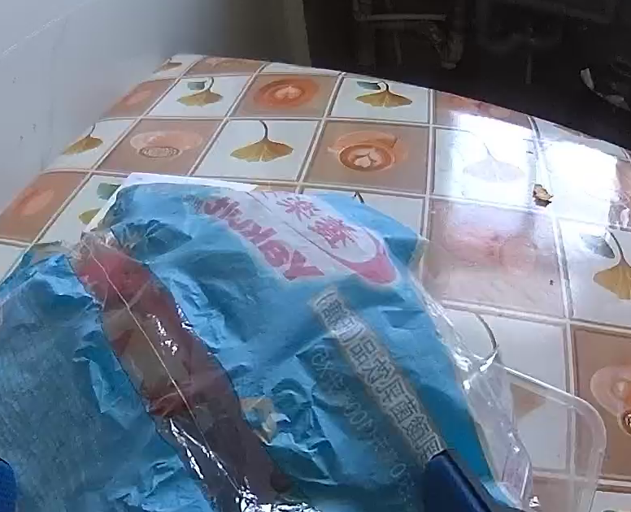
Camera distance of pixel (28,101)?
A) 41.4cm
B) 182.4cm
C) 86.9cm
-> A)
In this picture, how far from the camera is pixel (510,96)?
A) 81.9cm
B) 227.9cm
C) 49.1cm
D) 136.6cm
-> D)
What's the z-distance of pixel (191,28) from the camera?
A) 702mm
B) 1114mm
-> A)
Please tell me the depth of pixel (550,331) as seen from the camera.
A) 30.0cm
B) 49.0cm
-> A)
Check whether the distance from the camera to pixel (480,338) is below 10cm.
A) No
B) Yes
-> A)
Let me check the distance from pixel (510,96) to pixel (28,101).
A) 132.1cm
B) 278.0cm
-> A)
